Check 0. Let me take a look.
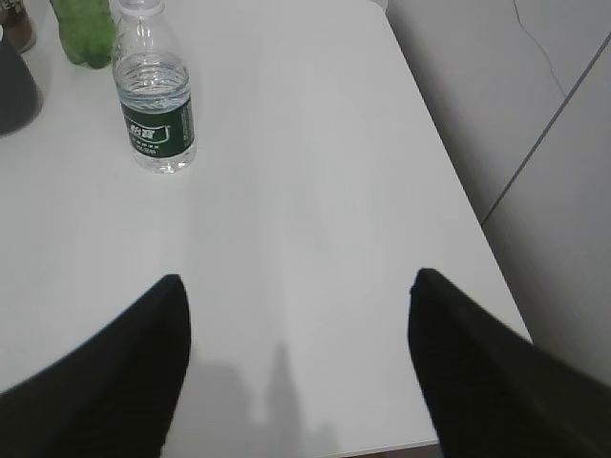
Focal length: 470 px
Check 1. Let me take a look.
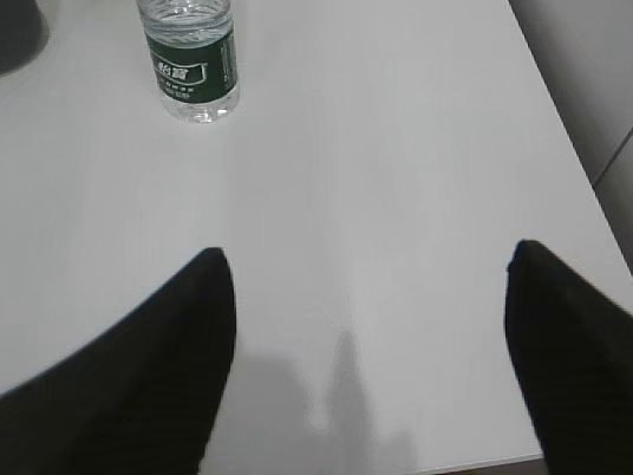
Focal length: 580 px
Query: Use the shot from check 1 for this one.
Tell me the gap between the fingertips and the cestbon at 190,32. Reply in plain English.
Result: The cestbon at 190,32 is 318 millimetres away.
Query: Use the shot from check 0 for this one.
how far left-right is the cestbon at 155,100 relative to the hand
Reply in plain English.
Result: Roughly 117 millimetres to the left.
